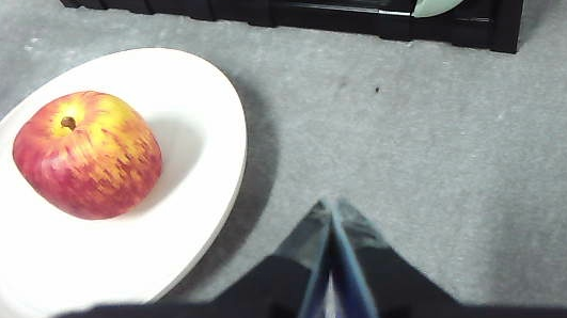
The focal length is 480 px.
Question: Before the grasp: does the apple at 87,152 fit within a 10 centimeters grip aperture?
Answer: Yep

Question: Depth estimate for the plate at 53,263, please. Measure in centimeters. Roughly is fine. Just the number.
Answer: 29

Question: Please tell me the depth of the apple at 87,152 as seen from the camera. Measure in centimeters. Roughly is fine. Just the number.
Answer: 26

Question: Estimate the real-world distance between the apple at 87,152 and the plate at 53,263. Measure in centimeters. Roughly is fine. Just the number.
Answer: 9

